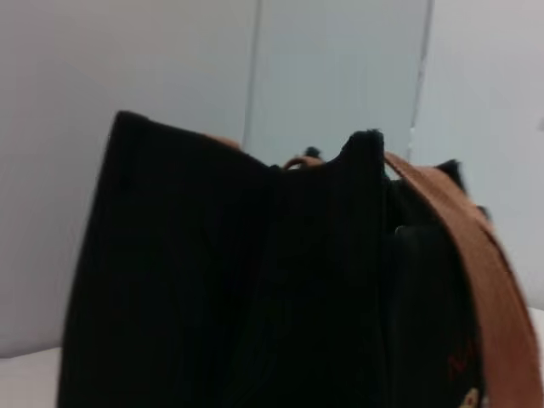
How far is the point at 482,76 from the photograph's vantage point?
825mm

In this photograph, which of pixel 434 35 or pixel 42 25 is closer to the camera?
pixel 42 25

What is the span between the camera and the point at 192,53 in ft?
1.666

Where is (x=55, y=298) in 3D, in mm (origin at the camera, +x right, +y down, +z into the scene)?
(-186, 82, 461)

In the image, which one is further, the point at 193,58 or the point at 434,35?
the point at 434,35

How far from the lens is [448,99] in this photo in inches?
33.67

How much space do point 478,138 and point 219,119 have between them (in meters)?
0.476

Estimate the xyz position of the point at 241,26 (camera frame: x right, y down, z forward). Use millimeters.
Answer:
(-26, -191, 553)

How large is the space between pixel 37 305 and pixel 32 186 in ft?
0.350

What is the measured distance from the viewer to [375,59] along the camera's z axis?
0.768 m

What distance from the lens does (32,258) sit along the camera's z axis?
0.437 metres

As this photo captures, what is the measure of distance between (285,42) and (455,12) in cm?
38.7

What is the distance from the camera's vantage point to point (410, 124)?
0.884m

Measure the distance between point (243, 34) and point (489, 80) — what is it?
1.499 feet

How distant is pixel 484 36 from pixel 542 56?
0.094 meters

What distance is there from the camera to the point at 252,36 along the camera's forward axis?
1.861ft

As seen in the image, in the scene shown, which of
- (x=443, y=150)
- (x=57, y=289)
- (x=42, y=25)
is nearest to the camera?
(x=42, y=25)

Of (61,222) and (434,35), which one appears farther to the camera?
(434,35)

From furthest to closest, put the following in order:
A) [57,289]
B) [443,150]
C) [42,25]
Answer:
[443,150] → [57,289] → [42,25]

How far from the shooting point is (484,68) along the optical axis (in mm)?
824

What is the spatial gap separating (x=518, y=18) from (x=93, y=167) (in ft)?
2.228

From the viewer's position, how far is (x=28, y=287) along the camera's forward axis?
44.1cm

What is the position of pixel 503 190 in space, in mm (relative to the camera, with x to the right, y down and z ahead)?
(368, -24, 811)
